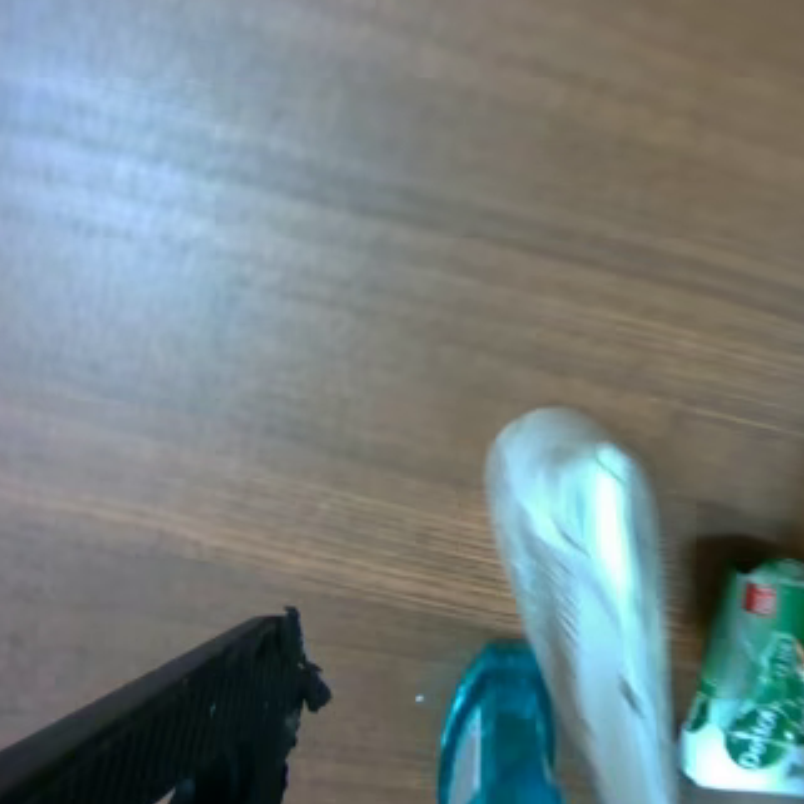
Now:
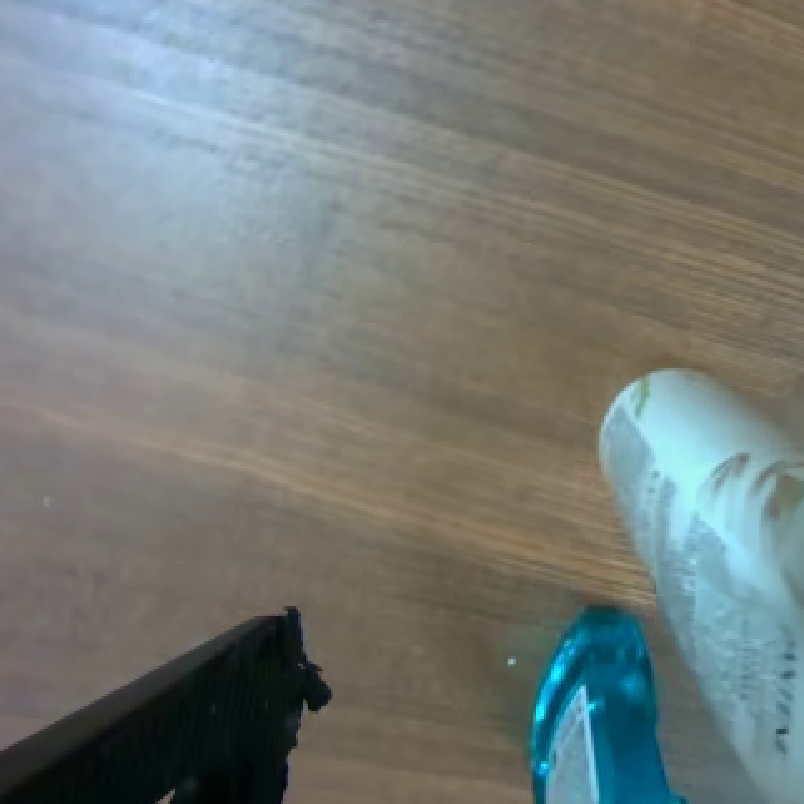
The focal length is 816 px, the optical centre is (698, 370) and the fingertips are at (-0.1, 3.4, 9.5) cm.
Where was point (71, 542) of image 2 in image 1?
out of view
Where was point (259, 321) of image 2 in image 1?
[170, 388]
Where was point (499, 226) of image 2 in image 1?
[391, 293]
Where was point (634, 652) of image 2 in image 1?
[532, 677]
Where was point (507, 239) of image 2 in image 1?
[398, 303]
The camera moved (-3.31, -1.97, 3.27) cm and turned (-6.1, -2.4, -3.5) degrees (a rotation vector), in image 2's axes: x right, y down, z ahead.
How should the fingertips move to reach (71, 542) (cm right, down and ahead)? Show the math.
Match in image 1: out of view, so can't triangulate
Depth ≈ 26.3 cm
Right of the camera ≈ -20.5 cm
Down from the camera ≈ 5.6 cm
From the fingertips = (right, down, depth) - fingertips = (-20.5, 5.6, 26.3) - (-0.1, 3.4, 9.5) = (-20.4, 2.2, 16.8) cm
Between the fingers? no
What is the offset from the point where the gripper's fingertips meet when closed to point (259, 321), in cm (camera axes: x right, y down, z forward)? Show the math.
Match in image 1: (170, 388)
Lens distortion: small
With the camera's turn undone = (170, 388) rotated by (6.1, 2.4, 3.5) degrees = (217, 271)
Disparity in y = 271 - 321 = -50 px
Pixels from centre = 271 - 370 = -99 px
Depth = (focal length · move down - pixels from centre · move ahead) / disparity = (816 · (-1.97) - (-99) · 3.27) / (-50) = (-1607.52 - (-323.73)) / (-50) = -1283.79 / (-50) = 25.7 cm
Right of the camera = (x - centre x) · depth / focal length = (259 - 698) · 25.7 / 816 = -13.8 cm
Down from the camera = (y - centre y) · depth / focal length = (321 - 370) · 25.7 / 816 = -1.5 cm
From the fingertips = (right, down, depth) - fingertips = (-13.8, -1.5, 25.7) - (-0.1, 3.4, 9.5) = (-13.7, -4.9, 16.2) cm
Between the fingers? no
